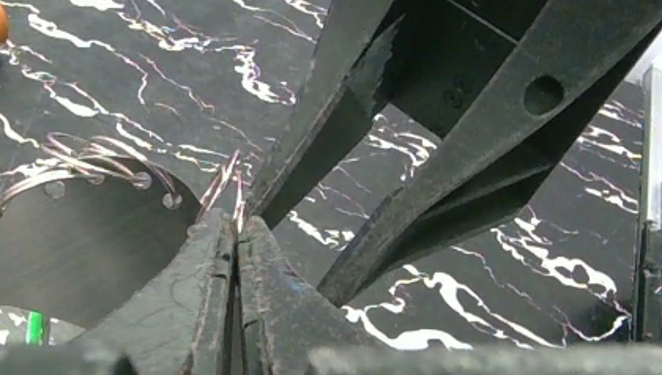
Order point [200, 308] and point [350, 7] by distance to the camera: which is closest?
1. point [200, 308] 2. point [350, 7]
1. point [200, 308]
Report the depth difference of point [561, 226] with respect to point [375, 54].
1. 187 millimetres 2. 271 millimetres
2. 271 millimetres
What's farther from the viewpoint: point [232, 62] or point [525, 0]?
1. point [232, 62] 2. point [525, 0]
1. point [232, 62]
distance camera point [549, 227]
1. 313 millimetres 2. 449 millimetres
2. 449 millimetres
Distance from point [200, 308] to point [375, 54]?
1. 108 millimetres 2. 208 millimetres
1. 108 millimetres
